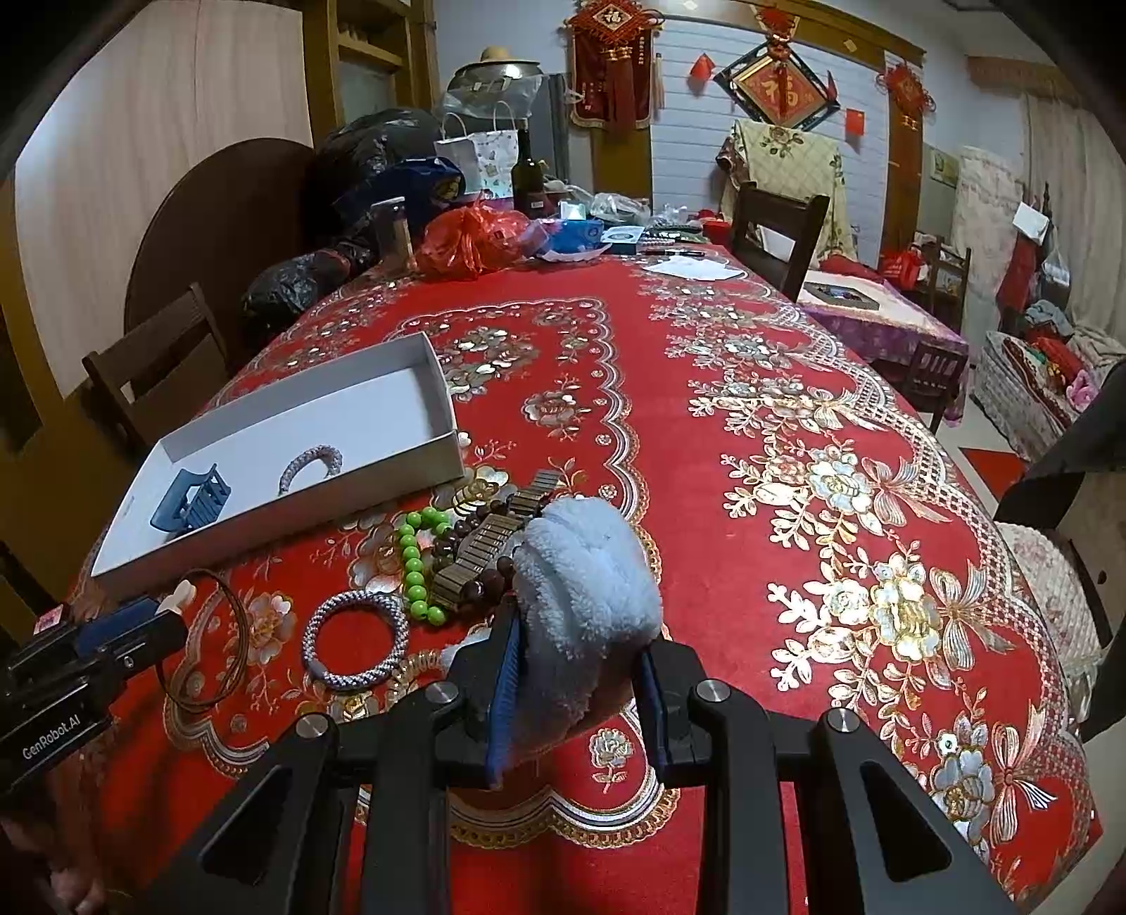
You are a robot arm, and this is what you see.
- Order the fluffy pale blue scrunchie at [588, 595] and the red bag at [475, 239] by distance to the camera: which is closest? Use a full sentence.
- From the camera's viewpoint, the closer of the fluffy pale blue scrunchie at [588, 595] and the red bag at [475, 239] is the fluffy pale blue scrunchie.
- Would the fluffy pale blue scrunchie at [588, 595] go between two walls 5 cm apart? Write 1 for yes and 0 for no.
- 1
